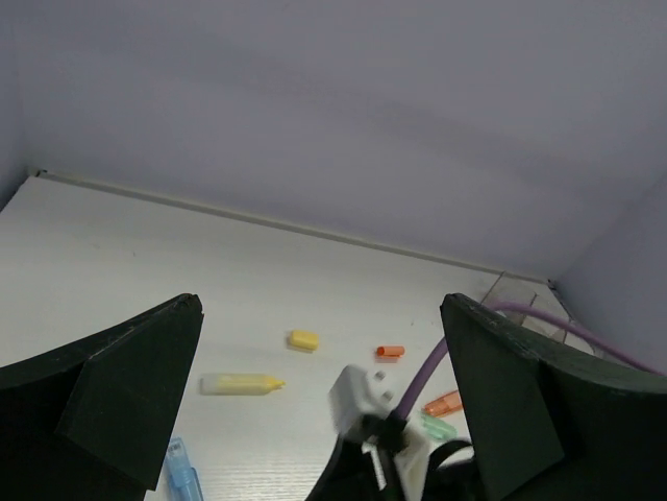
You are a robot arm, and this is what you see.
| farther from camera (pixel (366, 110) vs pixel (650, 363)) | pixel (650, 363) |
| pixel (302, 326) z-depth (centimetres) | 61 |
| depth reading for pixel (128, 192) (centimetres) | 71 |
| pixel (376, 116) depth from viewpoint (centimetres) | 70 |
